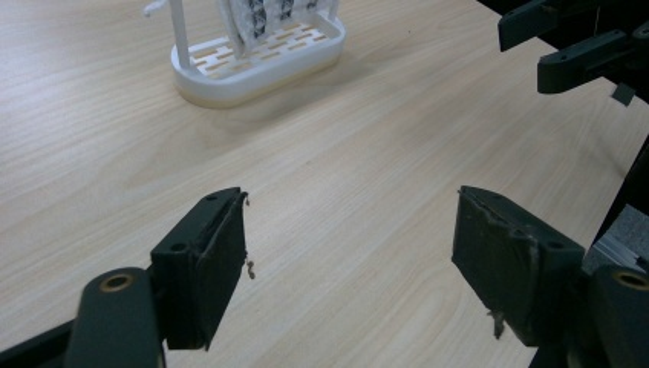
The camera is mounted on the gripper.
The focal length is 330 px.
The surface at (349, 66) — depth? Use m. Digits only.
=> 0.331
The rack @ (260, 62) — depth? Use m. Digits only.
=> 0.288
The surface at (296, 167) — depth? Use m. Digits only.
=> 0.245
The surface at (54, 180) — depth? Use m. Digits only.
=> 0.201
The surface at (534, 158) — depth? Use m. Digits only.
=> 0.310
